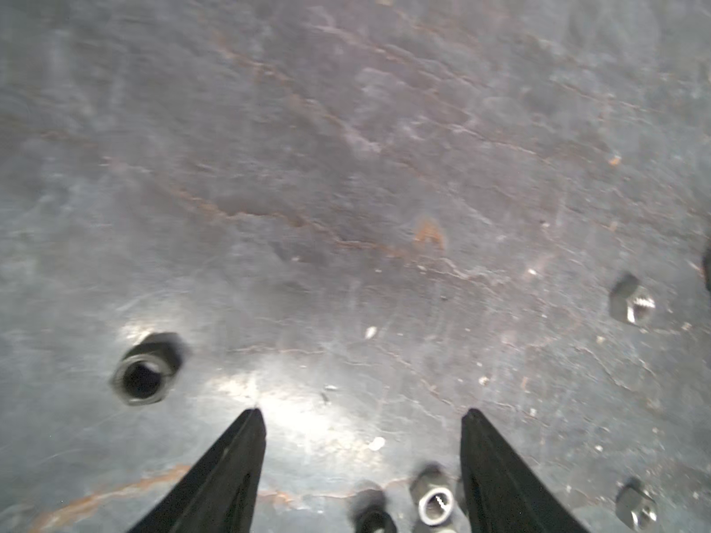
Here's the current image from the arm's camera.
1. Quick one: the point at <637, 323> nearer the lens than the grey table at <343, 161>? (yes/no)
no
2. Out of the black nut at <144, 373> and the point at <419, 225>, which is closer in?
black nut at <144, 373>
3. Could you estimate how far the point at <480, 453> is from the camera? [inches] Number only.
3.0
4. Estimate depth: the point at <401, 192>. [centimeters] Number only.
15.5
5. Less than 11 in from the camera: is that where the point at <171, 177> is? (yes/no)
yes
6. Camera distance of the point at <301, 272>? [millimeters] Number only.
146
